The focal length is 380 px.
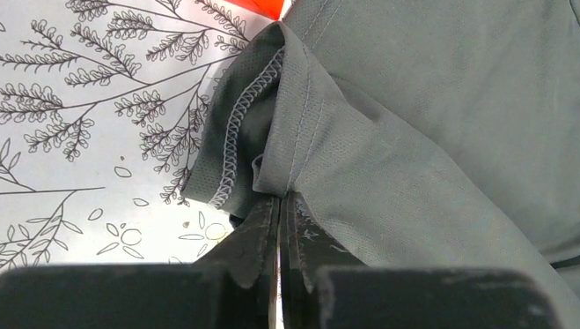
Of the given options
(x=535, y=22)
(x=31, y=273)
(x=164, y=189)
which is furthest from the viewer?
(x=535, y=22)

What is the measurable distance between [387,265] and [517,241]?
0.106 metres

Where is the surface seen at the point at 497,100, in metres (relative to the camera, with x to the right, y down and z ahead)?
(0.129, -0.040, 0.232)

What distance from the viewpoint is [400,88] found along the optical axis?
20.1cm

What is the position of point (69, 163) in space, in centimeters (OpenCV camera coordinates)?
(-8.7, 0.0, 14.8)

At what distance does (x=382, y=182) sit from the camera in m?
0.196

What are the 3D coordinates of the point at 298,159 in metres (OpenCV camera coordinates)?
(0.004, -0.002, 0.168)

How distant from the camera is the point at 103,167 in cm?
15.3

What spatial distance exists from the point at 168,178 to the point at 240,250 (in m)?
0.091

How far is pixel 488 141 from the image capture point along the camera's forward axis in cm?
23.7

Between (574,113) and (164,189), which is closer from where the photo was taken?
(164,189)

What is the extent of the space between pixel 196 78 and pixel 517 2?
0.631 feet

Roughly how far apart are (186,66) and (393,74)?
106mm

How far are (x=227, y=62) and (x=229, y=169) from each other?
0.047 meters

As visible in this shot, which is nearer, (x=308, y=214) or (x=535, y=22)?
(x=308, y=214)

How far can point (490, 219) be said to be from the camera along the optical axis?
0.779ft

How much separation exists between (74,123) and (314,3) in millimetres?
114

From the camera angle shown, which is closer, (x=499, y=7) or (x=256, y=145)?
(x=256, y=145)

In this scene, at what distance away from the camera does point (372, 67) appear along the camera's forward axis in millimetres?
191

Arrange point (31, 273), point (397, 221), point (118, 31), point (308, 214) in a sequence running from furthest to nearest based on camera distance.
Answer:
point (397, 221) > point (118, 31) > point (308, 214) > point (31, 273)

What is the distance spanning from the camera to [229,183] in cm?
16.5

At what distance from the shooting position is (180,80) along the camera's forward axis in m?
0.157

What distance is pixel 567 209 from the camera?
11.08 inches
